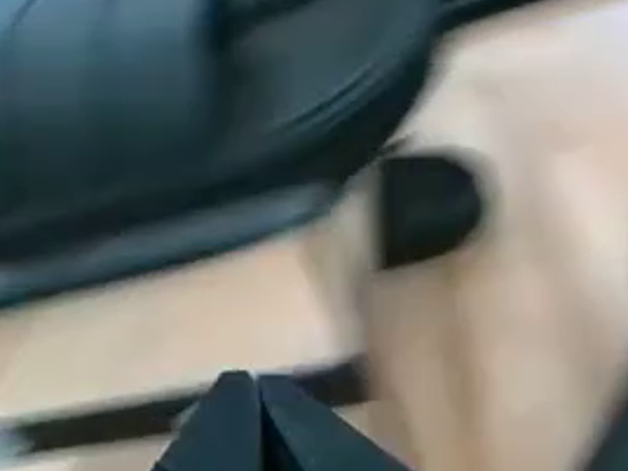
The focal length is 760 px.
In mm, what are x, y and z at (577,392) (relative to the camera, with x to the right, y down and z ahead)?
(103, 63, 322)

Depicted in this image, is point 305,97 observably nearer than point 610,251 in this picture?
Yes

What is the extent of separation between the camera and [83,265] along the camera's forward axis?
199mm

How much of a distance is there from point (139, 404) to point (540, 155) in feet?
1.259

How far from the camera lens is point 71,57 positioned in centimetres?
18.8

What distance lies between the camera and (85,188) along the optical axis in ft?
0.623

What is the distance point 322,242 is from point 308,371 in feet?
0.147

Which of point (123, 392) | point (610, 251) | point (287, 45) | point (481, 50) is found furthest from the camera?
point (481, 50)

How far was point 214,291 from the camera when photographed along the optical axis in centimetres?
18.5

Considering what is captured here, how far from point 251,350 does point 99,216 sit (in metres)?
0.059

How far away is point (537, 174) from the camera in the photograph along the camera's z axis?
1.551 feet

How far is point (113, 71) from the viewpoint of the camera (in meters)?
0.187

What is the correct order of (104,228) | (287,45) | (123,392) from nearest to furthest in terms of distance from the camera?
(123,392)
(104,228)
(287,45)

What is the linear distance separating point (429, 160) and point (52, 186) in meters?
0.325

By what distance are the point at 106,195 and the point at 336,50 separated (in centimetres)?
7.7

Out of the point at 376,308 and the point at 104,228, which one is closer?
the point at 104,228

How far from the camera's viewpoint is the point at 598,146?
0.481 metres

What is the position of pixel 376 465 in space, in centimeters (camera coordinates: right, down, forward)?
(0.6, 2.3, 7.6)

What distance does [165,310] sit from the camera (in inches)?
7.24

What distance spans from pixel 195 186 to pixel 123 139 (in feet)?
0.071

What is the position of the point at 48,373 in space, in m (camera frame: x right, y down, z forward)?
(-0.064, 0.033, 0.173)

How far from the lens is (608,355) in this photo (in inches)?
13.20

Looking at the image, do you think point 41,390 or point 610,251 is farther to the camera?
point 610,251
